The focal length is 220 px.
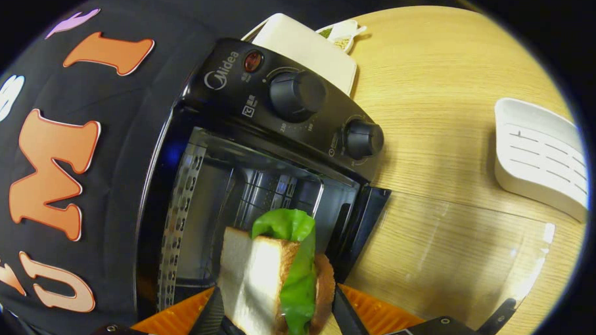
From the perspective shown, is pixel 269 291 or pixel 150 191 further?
pixel 269 291

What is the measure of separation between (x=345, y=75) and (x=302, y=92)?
0.624ft

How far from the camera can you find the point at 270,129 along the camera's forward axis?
0.376 feet

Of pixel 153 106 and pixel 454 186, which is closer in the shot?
pixel 454 186

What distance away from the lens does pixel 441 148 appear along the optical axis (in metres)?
0.176

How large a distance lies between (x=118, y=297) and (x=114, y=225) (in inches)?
12.45

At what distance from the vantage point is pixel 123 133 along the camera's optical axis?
0.407 meters

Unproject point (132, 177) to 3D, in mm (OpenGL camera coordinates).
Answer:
(-415, -9, -430)

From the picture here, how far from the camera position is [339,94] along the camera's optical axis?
0.149 meters

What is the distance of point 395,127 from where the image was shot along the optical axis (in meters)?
0.224

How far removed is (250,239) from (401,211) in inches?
5.54

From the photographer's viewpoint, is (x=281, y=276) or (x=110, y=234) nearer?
(x=281, y=276)

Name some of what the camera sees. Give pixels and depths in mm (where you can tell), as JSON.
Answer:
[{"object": "wooden table", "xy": [437, 77]}, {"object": "toaster oven", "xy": [267, 156], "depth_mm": 133}]

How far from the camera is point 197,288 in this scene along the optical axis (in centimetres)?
25.4

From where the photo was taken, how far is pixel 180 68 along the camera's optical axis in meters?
0.473

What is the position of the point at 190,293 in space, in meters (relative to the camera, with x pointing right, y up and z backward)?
(-0.156, -0.208, -0.233)

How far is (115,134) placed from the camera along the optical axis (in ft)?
1.290

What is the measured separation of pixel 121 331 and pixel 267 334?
95mm
